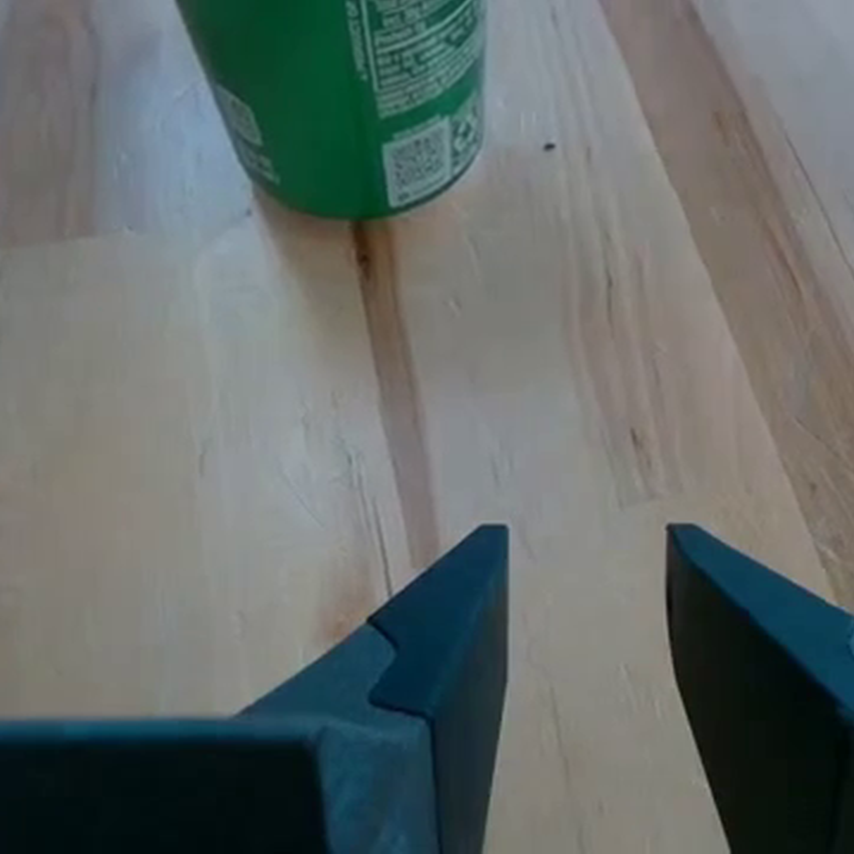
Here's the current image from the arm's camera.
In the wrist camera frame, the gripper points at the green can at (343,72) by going up.
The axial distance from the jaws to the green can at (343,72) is 2.7 inches.
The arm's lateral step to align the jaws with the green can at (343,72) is 1.8 inches left.
